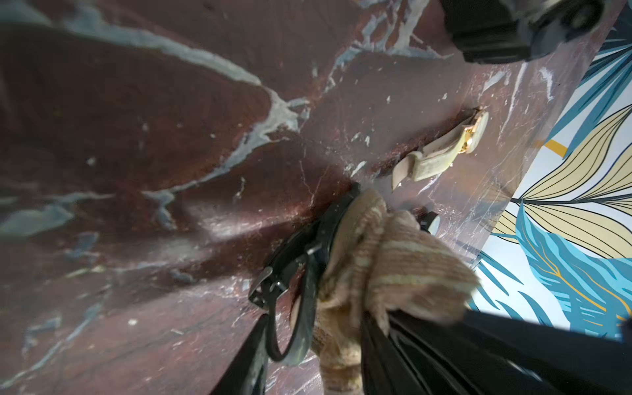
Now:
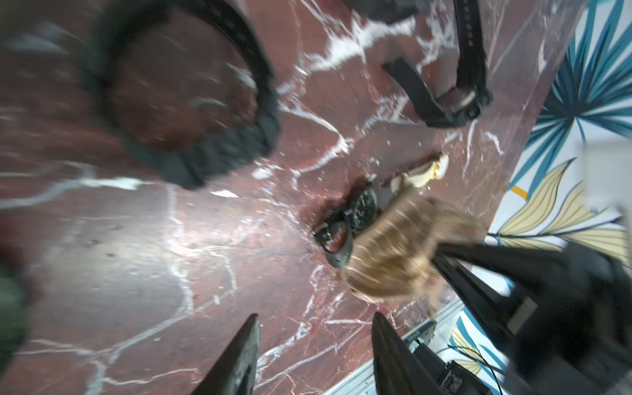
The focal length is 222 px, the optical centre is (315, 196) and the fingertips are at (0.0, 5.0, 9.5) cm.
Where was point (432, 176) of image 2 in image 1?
[461, 149]
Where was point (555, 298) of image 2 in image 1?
out of view
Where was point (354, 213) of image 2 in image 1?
[327, 243]
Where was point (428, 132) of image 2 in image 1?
[461, 73]
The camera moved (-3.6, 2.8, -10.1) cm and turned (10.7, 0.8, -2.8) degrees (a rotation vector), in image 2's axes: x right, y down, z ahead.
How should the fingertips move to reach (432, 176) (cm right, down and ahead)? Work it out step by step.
Same point in image 1: (461, 149)
Lens distortion: small
Without the rotation = (461, 149) rotated by (-10.7, -0.8, 2.8) degrees = (455, 198)
Parallax in x = 455 − 432 = 23 px
Pixels from centre = 455 − 315 = 140 px
Depth = (focal length × move right − pixels from centre × move ahead) / parallax = (222 × (-3.6) − 140 × (-10.1)) / 23 = (-799.2 − (-1414)) / 23 = 614.8 / 23 = 26.7 cm
Right of the camera = (x − centre x) × depth / focal length = (432 − 315) × 26.7 / 222 = 14.1 cm
Down from the camera = (y − centre y) × depth / focal length = (176 − 196) × 26.7 / 222 = -2.4 cm
From the fingertips = (right, down, depth) − fingertips = (14.1, -2.4, 26.7) − (0.0, 5.0, 9.5) = (14.1, -7.4, 17.2) cm
Would closing now pinch that exact spot? no
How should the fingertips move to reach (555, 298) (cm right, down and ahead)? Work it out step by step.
Same point in image 1: out of view, so can't triangulate
Depth ≈ 12.6 cm
Right of the camera ≈ 13.7 cm
Down from the camera ≈ 5.4 cm
From the fingertips = (right, down, depth) − fingertips = (13.7, 5.4, 12.6) − (0.0, 5.0, 9.5) = (13.7, 0.4, 3.1) cm
Would closing now pinch that exact spot? no
